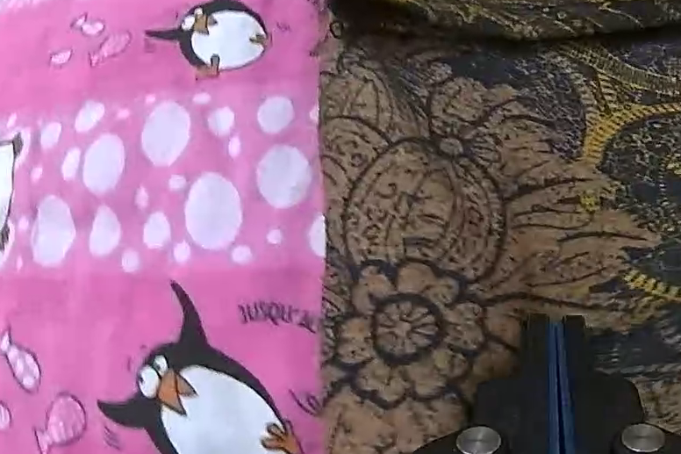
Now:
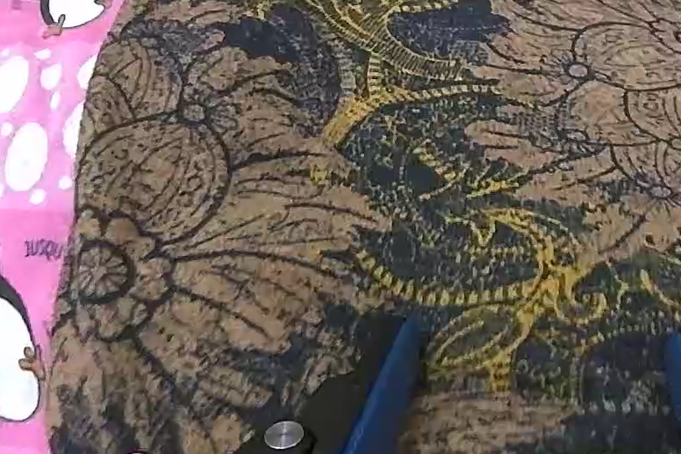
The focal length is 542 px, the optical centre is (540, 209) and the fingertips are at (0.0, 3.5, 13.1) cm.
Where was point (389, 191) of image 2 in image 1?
[654, 208]
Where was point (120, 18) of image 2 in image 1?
[326, 53]
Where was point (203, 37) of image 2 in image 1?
[429, 70]
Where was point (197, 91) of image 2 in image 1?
[447, 124]
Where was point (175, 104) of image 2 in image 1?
[428, 135]
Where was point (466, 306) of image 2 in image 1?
out of view
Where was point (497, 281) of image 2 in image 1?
out of view
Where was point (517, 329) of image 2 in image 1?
out of view
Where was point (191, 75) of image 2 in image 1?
[434, 107]
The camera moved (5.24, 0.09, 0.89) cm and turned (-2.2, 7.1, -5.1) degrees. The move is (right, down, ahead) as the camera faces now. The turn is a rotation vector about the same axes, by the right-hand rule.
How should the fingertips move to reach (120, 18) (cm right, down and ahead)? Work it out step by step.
Same point in image 1: (326, 53)
Lens distortion: too large to triangulate
Estimated depth ≈ 11.6 cm
Right of the camera ≈ -12.3 cm
Down from the camera ≈ -5.6 cm
From the fingertips = (right, down, depth) - fingertips = (-12.3, -5.6, 11.6) - (0.0, 3.5, 13.1) = (-12.3, -9.1, -1.5) cm
Would the fingertips close on that exact spot? no
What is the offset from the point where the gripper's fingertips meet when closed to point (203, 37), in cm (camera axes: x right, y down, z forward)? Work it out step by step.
Same point in image 1: (429, 70)
Lens distortion: too large to triangulate
Estimated depth ≈ 12.6 cm
Right of the camera ≈ -9.5 cm
Down from the camera ≈ -4.8 cm
From the fingertips = (right, down, depth) - fingertips = (-9.5, -4.8, 12.6) - (0.0, 3.5, 13.1) = (-9.5, -8.3, -0.5) cm
Would the fingertips close on that exact spot? no
